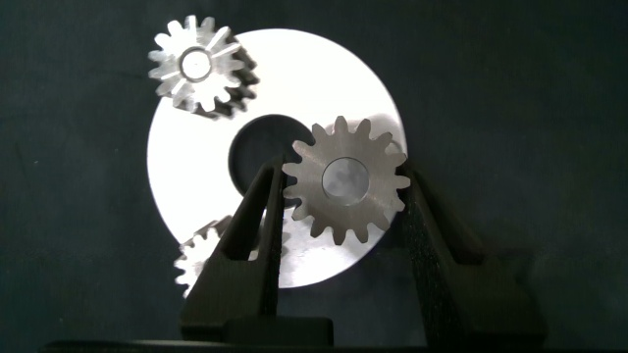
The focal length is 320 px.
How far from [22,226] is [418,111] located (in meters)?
0.234

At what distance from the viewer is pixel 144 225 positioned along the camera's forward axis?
17.9cm

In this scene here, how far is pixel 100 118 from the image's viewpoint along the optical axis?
0.574 feet

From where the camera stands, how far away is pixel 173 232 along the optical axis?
17.2cm

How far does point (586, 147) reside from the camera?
0.564 feet

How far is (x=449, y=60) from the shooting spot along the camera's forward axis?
0.553 ft

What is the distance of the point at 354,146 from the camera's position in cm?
10.4

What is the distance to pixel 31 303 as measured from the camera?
0.610 feet

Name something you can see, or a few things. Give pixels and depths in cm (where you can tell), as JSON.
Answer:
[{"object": "round silver plate", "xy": [196, 168], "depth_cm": 16.8}, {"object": "smaller gear", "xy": [345, 186]}]

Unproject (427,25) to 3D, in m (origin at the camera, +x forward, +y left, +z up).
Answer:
(0.167, -0.060, 0.080)

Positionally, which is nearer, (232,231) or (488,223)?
(232,231)

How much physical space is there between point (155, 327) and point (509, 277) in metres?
0.189

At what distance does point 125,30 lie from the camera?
0.170 meters

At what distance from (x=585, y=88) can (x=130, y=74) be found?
24.5 centimetres

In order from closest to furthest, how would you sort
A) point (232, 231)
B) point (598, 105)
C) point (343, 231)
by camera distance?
1. point (232, 231)
2. point (343, 231)
3. point (598, 105)

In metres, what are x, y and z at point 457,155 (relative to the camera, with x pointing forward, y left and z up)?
(0.173, -0.078, 0.011)

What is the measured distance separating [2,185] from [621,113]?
34.5 centimetres

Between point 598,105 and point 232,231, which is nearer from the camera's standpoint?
point 232,231
